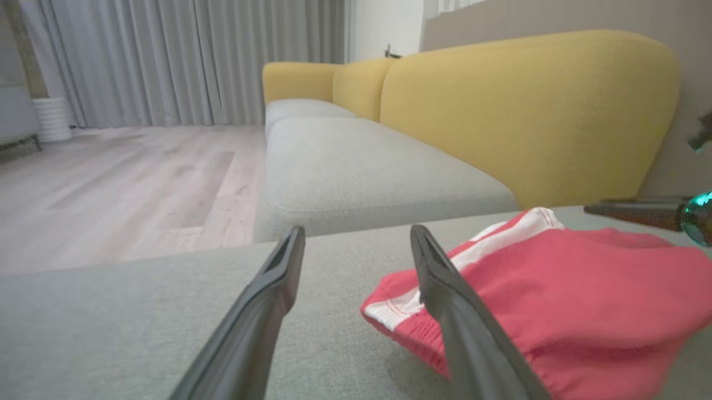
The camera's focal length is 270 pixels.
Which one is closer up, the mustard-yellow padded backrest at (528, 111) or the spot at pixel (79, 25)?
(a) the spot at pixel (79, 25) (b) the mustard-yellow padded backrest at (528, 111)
(b) the mustard-yellow padded backrest at (528, 111)
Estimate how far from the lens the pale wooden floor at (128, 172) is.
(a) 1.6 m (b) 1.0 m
(a) 1.6 m
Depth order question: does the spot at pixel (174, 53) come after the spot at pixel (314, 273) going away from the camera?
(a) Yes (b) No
(a) Yes
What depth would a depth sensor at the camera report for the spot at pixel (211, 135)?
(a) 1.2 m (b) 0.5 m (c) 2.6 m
(c) 2.6 m
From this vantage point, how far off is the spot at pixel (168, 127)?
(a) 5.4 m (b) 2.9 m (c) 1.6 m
(b) 2.9 m
